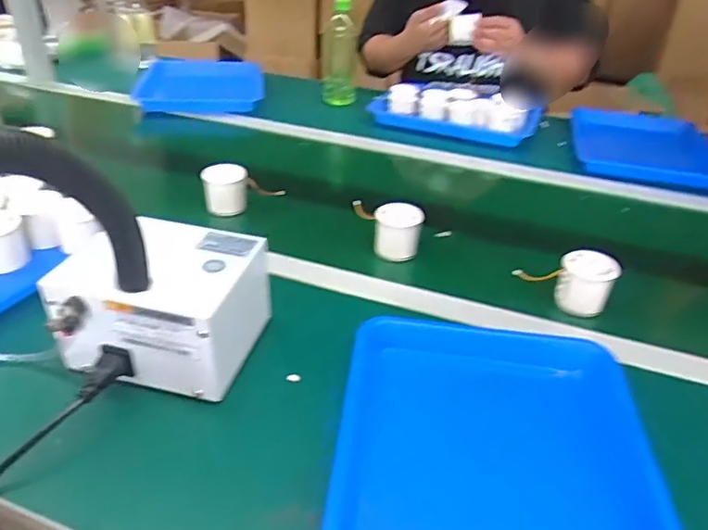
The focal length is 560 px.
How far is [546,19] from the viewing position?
1304 mm

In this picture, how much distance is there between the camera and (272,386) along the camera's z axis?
534 millimetres

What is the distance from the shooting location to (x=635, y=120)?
1.134 m

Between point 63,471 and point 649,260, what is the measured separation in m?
0.836

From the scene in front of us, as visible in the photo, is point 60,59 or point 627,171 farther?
point 60,59

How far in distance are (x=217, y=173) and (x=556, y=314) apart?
490 millimetres

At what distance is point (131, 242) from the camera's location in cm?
45.8

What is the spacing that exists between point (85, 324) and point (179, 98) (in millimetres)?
816

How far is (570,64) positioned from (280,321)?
1077 millimetres

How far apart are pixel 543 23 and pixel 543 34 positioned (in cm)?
2.5

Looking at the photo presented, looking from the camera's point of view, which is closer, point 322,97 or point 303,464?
point 303,464

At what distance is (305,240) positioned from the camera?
0.799m

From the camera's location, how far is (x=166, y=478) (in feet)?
1.700

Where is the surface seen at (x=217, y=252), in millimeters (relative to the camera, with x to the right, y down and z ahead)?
(-130, -12, 535)

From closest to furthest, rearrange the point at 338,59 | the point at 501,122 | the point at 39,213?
the point at 39,213, the point at 501,122, the point at 338,59

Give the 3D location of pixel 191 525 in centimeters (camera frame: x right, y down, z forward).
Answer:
(-14.8, 23.8, 51.4)

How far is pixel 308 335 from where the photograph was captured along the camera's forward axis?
59.0 centimetres

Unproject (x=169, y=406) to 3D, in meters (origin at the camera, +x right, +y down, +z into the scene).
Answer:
(-0.171, 0.131, 0.520)

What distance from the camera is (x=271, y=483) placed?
511mm

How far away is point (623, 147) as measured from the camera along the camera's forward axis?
116.4cm

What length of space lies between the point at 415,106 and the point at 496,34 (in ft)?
0.917

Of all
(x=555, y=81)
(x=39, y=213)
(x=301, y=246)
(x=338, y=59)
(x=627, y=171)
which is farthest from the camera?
(x=555, y=81)
